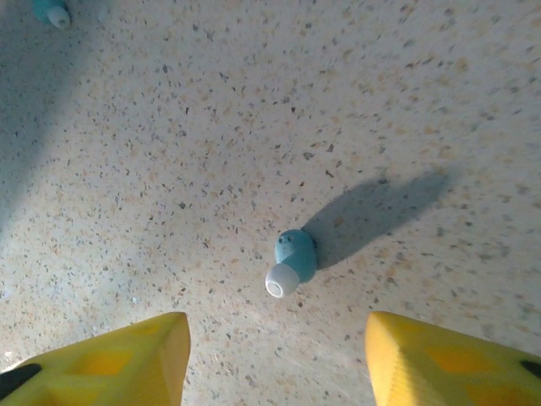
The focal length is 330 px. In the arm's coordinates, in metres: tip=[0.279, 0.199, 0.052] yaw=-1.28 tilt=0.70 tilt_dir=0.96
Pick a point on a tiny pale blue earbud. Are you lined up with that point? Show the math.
Tiny pale blue earbud: pixel (296, 266)
Where the gripper would land if lowered straight down: (326, 300)
Offset right in the picture ≈ -0.007 m
Offset up in the picture ≈ 0.015 m
Picture right, in the arm's axes = (cos(yaw), sin(yaw)) = (cos(-1.28), sin(-1.28)) = (0.287, -0.958)
Picture up, in the arm's axes = (-sin(yaw), cos(yaw)) = (0.958, 0.287)
Move = offset right * picture right + offset up * picture up = -0.007 * (0.287, -0.958) + 0.015 * (0.958, 0.287) = (0.012, 0.011) m
Target = tip + move = (0.279, 0.199) + (0.012, 0.011) = (0.291, 0.210) m
Length of the move = sqrt(0.012^2 + 0.011^2) = 0.016 m
Lined up (within 0.02 m)? 0.016 < 0.02, so yes
